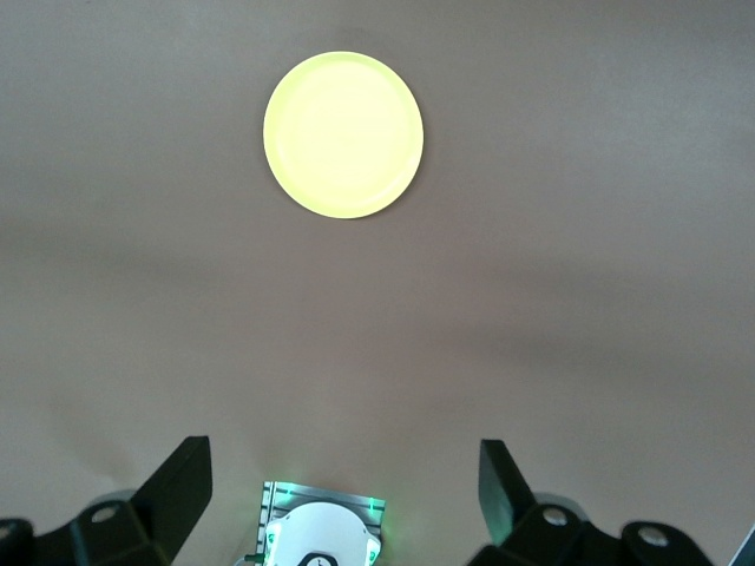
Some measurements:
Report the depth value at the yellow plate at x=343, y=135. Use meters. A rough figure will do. 0.54 m.
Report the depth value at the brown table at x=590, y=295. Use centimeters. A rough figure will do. 60 cm.
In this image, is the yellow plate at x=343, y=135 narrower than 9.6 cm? No.
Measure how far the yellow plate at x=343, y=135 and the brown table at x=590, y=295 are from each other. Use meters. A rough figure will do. 0.38 m.
